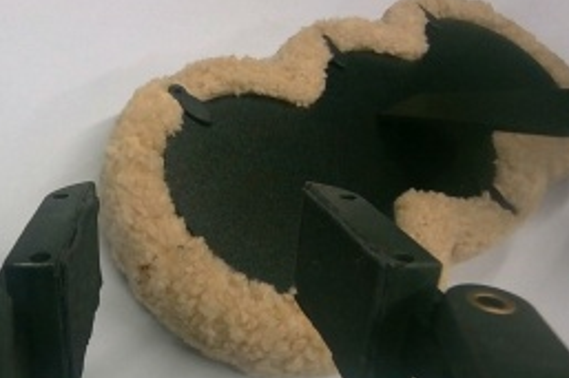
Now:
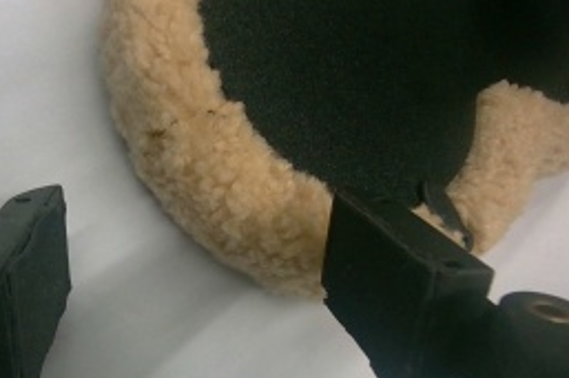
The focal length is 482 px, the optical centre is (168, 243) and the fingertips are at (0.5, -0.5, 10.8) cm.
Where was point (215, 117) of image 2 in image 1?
[183, 250]
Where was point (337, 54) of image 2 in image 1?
[273, 190]
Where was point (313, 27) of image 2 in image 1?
[251, 175]
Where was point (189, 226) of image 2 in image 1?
[178, 331]
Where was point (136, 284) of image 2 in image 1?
out of view
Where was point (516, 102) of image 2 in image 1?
[424, 203]
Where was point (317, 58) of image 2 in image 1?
[258, 196]
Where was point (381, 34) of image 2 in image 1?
[306, 170]
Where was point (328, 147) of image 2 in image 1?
[275, 258]
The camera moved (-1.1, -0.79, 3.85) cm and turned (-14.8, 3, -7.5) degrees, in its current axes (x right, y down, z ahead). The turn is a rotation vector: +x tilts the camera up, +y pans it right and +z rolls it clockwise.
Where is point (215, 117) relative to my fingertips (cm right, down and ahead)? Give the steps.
Same point in image 1: (183, 250)
Lens distortion: small
Corrected for the turn = (183, 250) rotated by (14.8, -3, 7.5) degrees = (165, 124)
Disparity in x = 165 − 215 = -50 px
Pixels from centre = 165 − 168 = -3 px
Depth = (focal length × move right − pixels from centre × move ahead) ÷ disparity = (482 × (-1.1) − (-3) × 3.85) ÷ (-50) = (-530.2 − (-11.55)) ÷ (-50) = -518.65 ÷ (-50) = 10.4 cm
Right of the camera = (x − centre x) × depth ÷ focal length = (215 − 168) × 10.4 ÷ 482 = 1.0 cm
Down from the camera = (y − centre y) × depth ÷ focal length = (117 − 243) × 10.4 ÷ 482 = -2.7 cm
Offset = (right, down, depth) − fingertips = (1.0, -2.7, 10.4) − (0.5, -0.5, 10.8) = (0.5, -2.2, -0.4) cm
If I closed now, would that point be between the fingertips? no
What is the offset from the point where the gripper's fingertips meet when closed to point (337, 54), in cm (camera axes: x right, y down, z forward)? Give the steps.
Same point in image 1: (273, 190)
Lens distortion: small
Corrected for the turn = (273, 190) rotated by (14.8, -3, 7.5) degrees = (267, 73)
Disparity in x = 267 − 337 = -70 px
Pixels from centre = 267 − 168 = 99 px
Depth = (focal length × move right − pixels from centre × move ahead) ÷ disparity = (482 × (-1.1) − 99 × 3.85) ÷ (-70) = (-530.2 − 381.15) ÷ (-70) = -911.35 ÷ (-70) = 13.0 cm
Right of the camera = (x − centre x) × depth ÷ focal length = (337 − 168) × 13.0 ÷ 482 = 4.6 cm
Down from the camera = (y − centre y) × depth ÷ focal length = (54 − 243) × 13.0 ÷ 482 = -5.1 cm
Offset = (right, down, depth) − fingertips = (4.6, -5.1, 13.0) − (0.5, -0.5, 10.8) = (4.1, -4.6, 2.2) cm
If I closed now, would that point be between the fingertips? no
